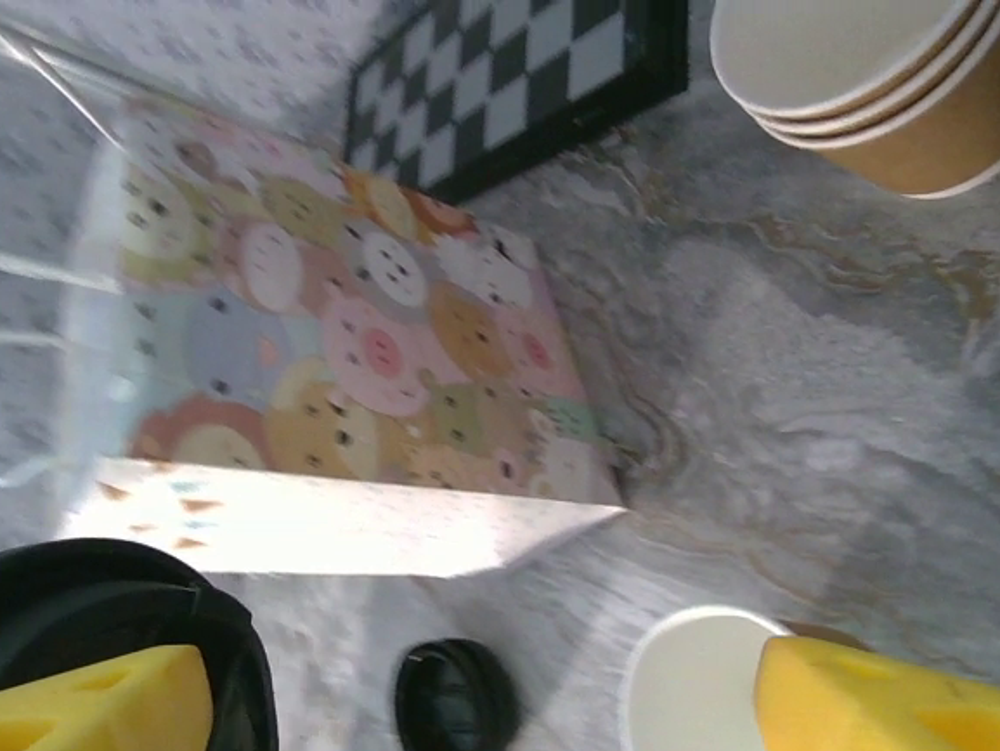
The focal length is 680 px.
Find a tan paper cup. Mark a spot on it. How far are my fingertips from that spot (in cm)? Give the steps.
Where the fingertips would meet: pixel (483, 673), depth ≈ 9.3 cm
Tan paper cup: pixel (791, 59), depth ≈ 22.6 cm
Ahead = object depth − fingertip depth = 22.6 − 9.3 = 13.3 cm
Right of the fingertips ≈ 10.5 cm
Down from the fingertips ≈ -15.6 cm
Distance = √(ahead² + right² + down²) = √(13.3² + 10.5² + (-15.6)²) = 23.0 cm
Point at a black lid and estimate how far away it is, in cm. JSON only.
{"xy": [456, 694], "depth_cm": 44.1}
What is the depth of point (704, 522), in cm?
35.0
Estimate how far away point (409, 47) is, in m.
0.586
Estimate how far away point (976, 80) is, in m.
0.211
